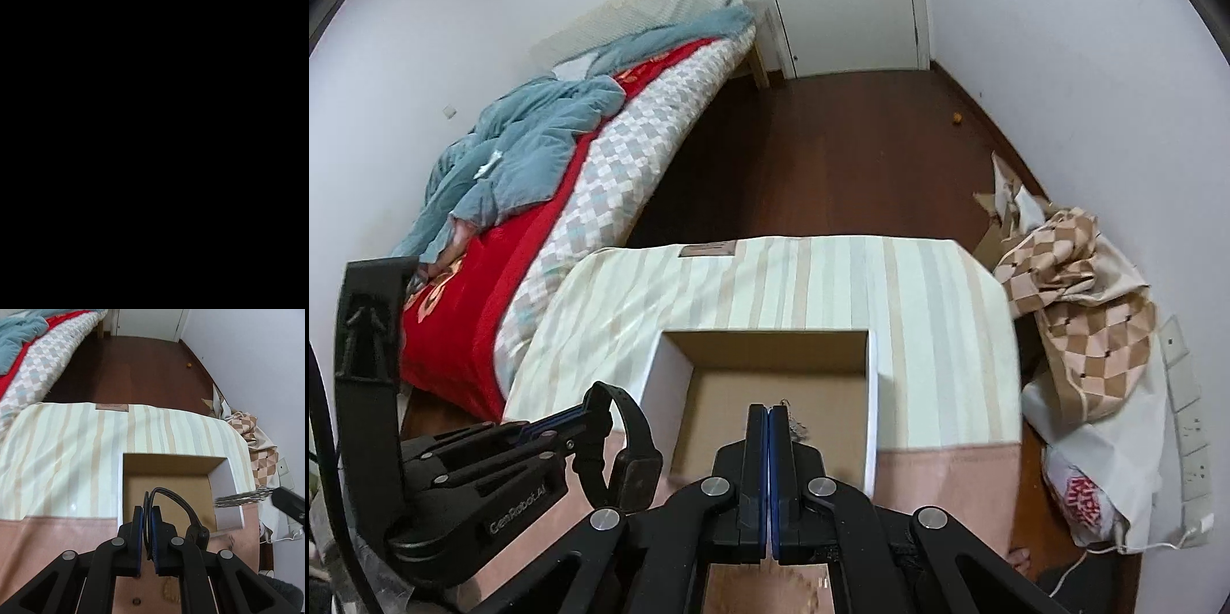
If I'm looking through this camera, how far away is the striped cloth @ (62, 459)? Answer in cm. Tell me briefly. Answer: The depth of the striped cloth @ (62, 459) is 25.1 cm.
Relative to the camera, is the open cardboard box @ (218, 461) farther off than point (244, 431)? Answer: Nope
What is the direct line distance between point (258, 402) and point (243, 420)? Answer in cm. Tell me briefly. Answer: The distance of point (258, 402) from point (243, 420) is about 32.0 cm.
